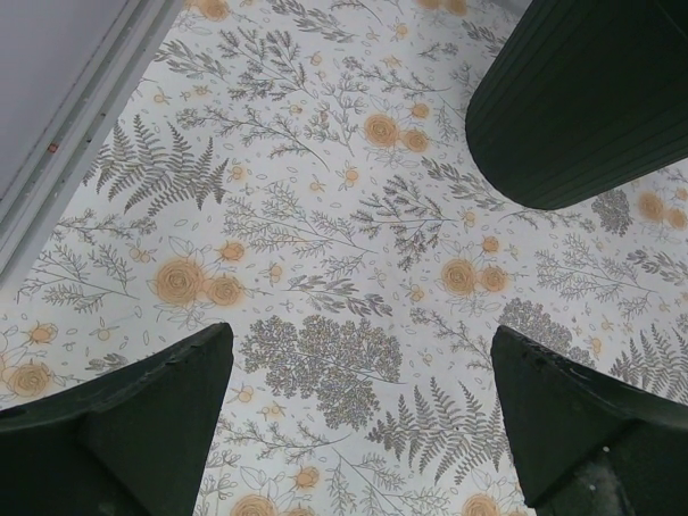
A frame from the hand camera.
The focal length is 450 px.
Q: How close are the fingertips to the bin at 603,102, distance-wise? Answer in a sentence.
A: The gap between the jaw tips and the bin at 603,102 is about 11.7 inches.
